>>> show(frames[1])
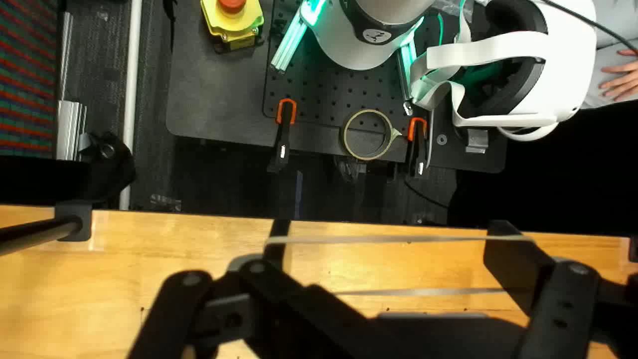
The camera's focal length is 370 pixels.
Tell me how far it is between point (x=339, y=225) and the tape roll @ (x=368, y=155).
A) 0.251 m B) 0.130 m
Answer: B
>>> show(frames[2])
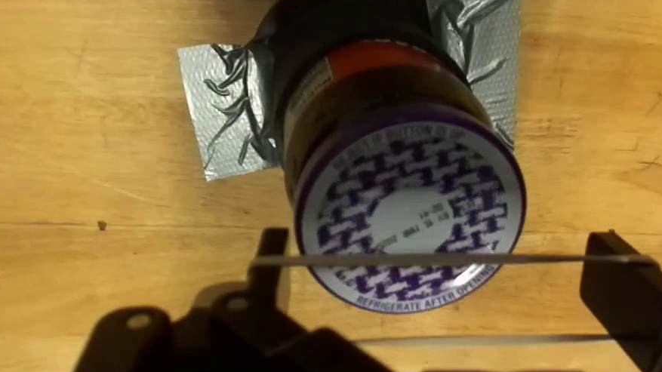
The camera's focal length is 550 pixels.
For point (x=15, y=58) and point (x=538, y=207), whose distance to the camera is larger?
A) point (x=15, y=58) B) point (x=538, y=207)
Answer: B
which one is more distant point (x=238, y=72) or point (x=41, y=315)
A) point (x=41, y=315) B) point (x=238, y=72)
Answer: A
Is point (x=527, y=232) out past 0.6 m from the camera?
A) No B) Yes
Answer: A
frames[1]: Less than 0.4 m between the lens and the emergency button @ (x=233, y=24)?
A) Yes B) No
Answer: B
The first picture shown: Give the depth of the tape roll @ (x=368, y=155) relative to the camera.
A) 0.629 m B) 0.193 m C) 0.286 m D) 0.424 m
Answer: A
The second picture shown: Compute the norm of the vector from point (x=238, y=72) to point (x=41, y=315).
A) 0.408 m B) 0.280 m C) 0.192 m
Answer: C
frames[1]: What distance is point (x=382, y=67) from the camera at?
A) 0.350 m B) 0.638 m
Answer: B
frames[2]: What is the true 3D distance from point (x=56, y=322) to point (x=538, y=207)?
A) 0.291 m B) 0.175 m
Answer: A
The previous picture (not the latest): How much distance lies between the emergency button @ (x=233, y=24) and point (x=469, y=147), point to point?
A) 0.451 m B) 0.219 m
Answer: A
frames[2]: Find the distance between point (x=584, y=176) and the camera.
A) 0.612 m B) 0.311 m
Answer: B
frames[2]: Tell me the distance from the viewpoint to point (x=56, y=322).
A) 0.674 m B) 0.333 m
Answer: B
